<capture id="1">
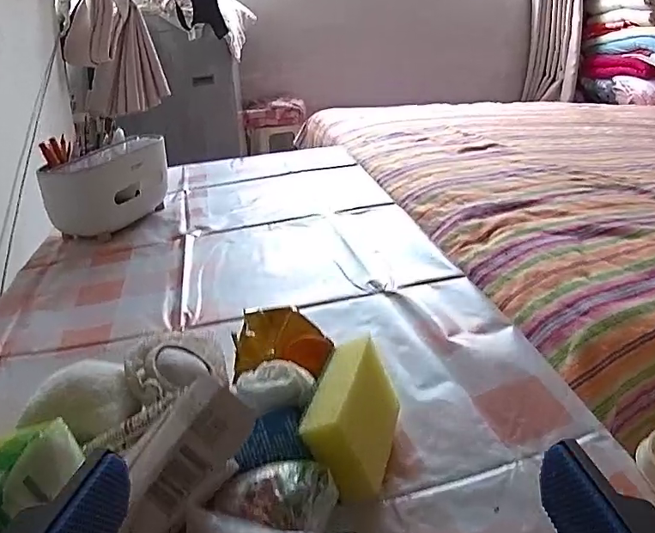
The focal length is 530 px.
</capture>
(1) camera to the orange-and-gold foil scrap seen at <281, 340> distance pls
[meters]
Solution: Approx. 0.378 m
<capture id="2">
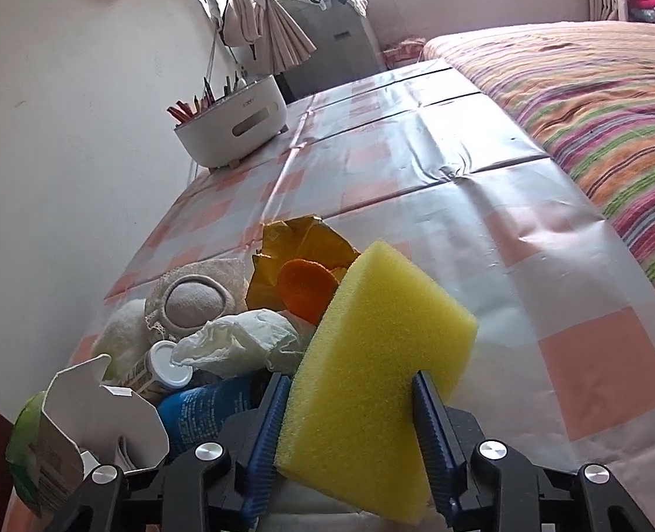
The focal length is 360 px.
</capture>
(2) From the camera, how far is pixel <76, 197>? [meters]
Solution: Approx. 0.617 m
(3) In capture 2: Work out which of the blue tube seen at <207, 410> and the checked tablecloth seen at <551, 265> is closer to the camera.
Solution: The blue tube
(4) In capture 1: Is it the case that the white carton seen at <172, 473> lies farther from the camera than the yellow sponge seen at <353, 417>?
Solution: No
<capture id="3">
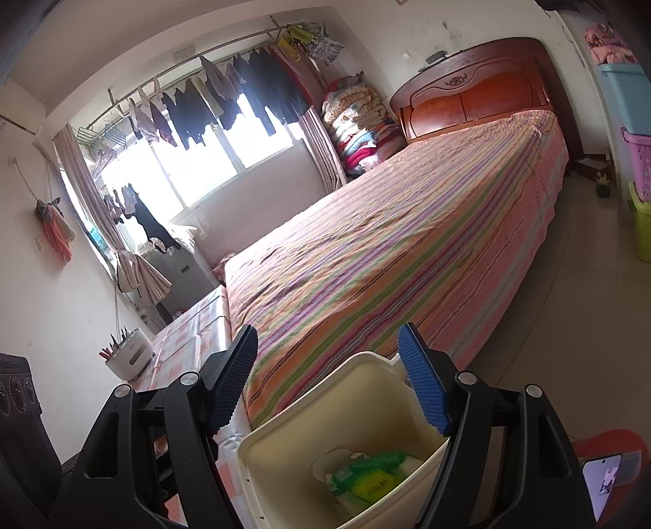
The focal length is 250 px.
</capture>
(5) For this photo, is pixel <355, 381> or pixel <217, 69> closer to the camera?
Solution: Pixel <355, 381>
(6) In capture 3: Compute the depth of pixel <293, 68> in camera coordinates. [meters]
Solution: Approx. 1.999 m
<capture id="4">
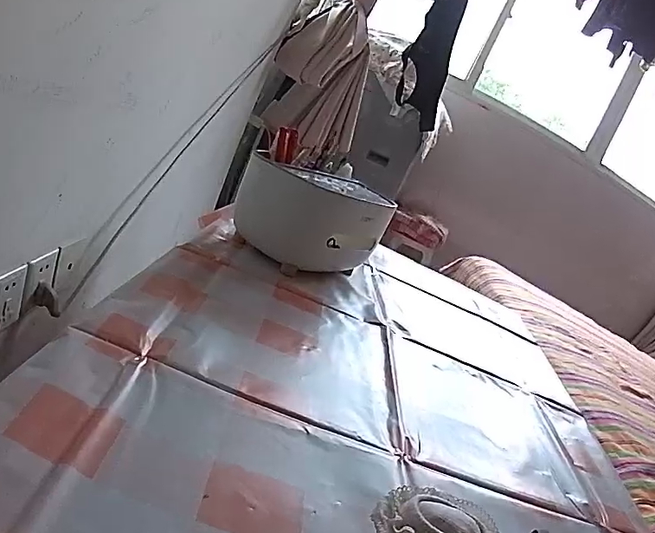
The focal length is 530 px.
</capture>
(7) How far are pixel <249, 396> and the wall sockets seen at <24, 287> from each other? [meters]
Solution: Approx. 0.464 m
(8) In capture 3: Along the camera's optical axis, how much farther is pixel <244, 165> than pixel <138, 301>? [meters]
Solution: Approx. 1.070 m
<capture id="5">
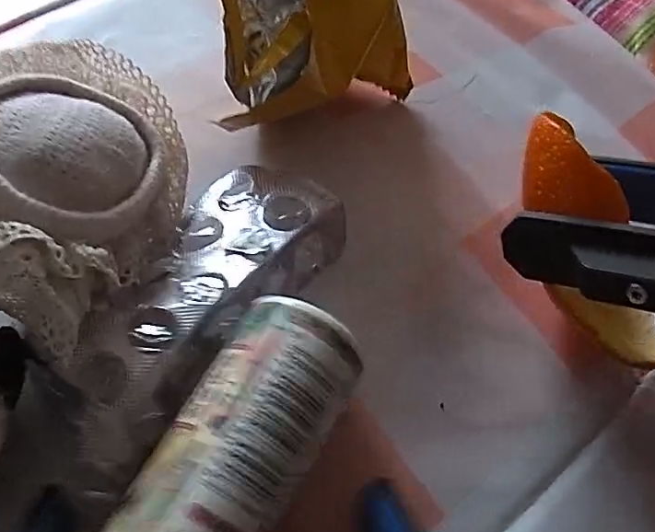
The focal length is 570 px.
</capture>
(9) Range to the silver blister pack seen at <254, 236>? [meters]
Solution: Approx. 0.134 m
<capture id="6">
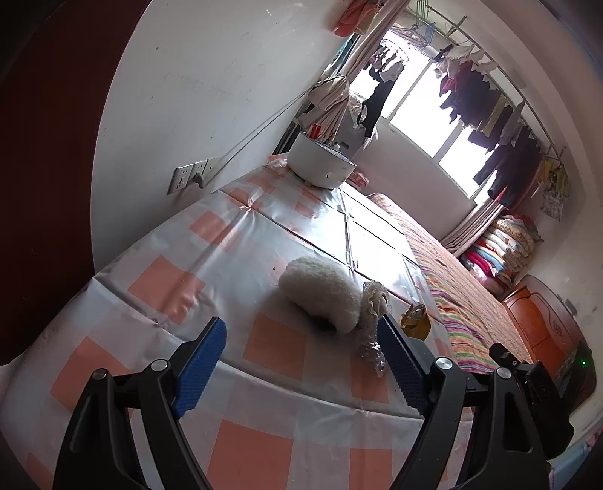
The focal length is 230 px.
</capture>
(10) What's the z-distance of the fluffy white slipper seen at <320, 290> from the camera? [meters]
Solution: Approx. 0.234 m
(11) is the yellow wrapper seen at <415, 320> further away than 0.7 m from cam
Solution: No
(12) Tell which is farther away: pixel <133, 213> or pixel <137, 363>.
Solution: Pixel <133, 213>
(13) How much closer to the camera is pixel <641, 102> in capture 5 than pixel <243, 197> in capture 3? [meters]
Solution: 2.400 m
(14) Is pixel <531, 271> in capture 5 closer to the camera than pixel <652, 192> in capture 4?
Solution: Yes
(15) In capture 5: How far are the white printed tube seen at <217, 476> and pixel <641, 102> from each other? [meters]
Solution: Approx. 0.250 m
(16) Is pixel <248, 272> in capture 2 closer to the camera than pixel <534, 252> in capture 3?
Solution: Yes
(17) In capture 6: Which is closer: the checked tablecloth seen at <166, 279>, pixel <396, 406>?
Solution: The checked tablecloth seen at <166, 279>
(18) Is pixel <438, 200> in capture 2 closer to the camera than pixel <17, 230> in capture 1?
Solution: Yes
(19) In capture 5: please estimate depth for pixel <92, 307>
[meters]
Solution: Approx. 0.107 m
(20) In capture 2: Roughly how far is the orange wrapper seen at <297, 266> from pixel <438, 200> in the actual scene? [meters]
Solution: Approx. 0.149 m
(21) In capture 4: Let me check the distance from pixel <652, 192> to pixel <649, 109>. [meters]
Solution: Approx. 0.482 m
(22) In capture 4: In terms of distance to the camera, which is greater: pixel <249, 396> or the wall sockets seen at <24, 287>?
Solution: The wall sockets seen at <24, 287>
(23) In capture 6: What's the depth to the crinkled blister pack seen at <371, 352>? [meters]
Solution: Approx. 0.233 m
